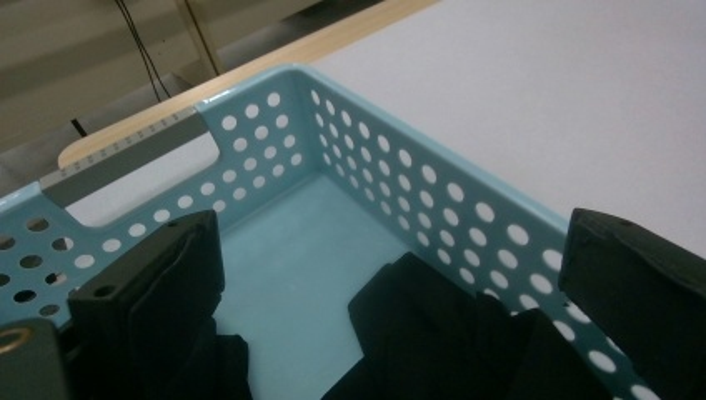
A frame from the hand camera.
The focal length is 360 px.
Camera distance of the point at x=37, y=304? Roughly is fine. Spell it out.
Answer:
One hundred eighty-seven millimetres.
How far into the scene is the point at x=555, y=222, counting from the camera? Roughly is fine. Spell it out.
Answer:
One hundred eighteen millimetres.
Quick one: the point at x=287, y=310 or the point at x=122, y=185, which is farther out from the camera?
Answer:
The point at x=122, y=185.
